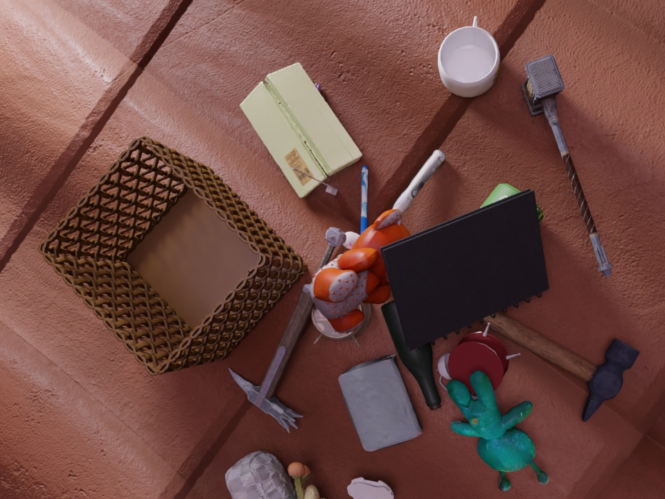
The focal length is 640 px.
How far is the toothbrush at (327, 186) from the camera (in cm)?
94.1
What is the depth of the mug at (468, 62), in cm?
97.7
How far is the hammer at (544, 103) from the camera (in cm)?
92.7
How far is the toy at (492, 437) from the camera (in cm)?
91.7
